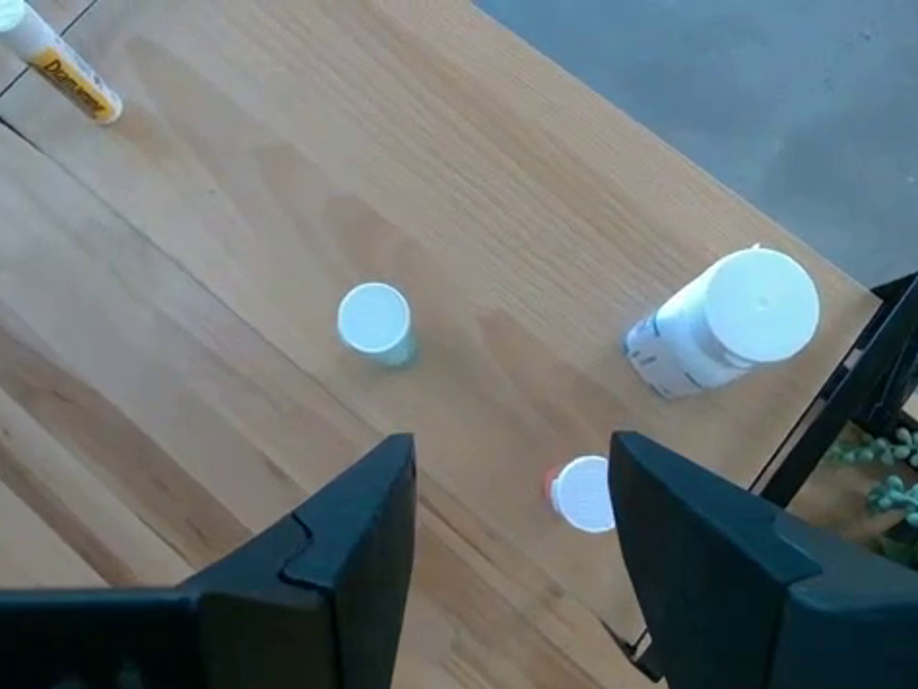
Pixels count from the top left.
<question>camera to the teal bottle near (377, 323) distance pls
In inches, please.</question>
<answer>9.0 in.</answer>
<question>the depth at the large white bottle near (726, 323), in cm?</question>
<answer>20.7 cm.</answer>
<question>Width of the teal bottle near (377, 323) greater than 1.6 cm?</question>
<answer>Yes.</answer>
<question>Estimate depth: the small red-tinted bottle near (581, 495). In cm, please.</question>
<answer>22.0 cm.</answer>
